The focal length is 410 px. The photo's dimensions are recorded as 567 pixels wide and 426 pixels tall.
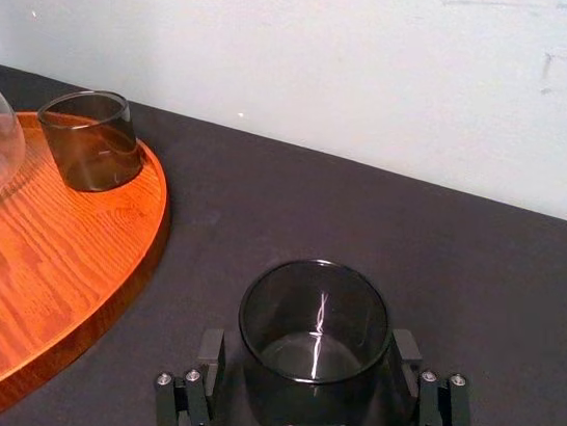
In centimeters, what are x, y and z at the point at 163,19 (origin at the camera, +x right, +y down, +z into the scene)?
(-12.1, -19.5, 41.5)

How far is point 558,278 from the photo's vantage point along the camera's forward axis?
26.8cm

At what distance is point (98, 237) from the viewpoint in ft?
0.969

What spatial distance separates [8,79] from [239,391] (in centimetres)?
54.8

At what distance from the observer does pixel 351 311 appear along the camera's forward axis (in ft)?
0.638

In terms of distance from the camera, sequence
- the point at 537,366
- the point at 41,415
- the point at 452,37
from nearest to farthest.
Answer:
the point at 41,415 < the point at 537,366 < the point at 452,37

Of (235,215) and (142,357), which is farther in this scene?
(235,215)

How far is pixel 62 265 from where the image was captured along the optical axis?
0.894ft

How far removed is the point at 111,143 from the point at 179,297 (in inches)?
5.66

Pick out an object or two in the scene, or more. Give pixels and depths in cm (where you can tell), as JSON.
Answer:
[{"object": "upright glass", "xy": [315, 307]}, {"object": "tray", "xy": [53, 264], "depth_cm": 27.3}]

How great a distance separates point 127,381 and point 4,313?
0.306 feet

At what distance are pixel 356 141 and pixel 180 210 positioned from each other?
174 millimetres

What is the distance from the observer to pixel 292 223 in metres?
0.312

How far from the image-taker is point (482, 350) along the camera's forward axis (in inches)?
8.85

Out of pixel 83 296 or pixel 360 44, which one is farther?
pixel 360 44

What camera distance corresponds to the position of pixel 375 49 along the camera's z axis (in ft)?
1.084

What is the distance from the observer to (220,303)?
0.251 m

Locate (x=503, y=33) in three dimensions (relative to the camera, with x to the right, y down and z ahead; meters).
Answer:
(0.154, -0.126, 0.283)
